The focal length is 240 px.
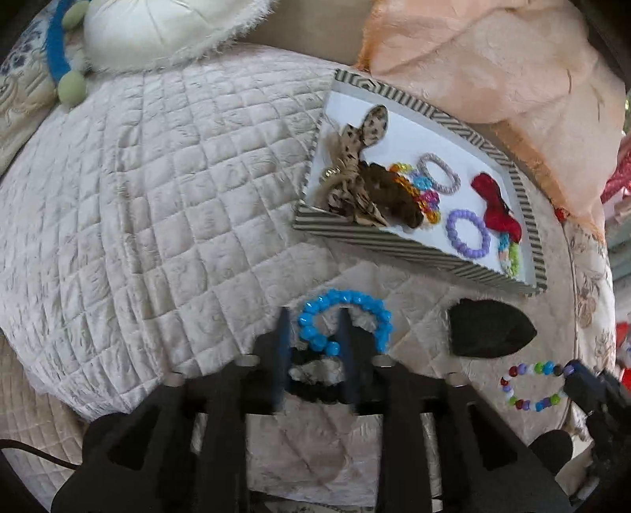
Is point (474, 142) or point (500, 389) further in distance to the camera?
point (474, 142)

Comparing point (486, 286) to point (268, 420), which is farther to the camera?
point (486, 286)

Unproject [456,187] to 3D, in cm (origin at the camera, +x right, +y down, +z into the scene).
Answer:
(17.0, -8.4, 24.2)

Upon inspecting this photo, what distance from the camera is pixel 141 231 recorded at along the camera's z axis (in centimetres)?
15.6

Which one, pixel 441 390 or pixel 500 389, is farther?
pixel 500 389

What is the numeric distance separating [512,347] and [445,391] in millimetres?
175

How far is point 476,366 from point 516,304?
119 millimetres

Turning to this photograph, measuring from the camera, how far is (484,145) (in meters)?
0.28

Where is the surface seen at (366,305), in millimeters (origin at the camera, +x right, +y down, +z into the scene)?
(40, 34, 175)

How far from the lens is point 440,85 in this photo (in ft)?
0.97

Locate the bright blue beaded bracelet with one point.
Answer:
[346,298]

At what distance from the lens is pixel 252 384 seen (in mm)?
73

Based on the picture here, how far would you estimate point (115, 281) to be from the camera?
0.451 feet

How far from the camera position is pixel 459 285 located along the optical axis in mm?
208

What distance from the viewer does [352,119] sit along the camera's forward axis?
0.25 m

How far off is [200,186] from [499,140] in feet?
1.72

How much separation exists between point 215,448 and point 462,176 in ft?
1.16

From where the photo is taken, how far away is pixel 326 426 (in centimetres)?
14.0
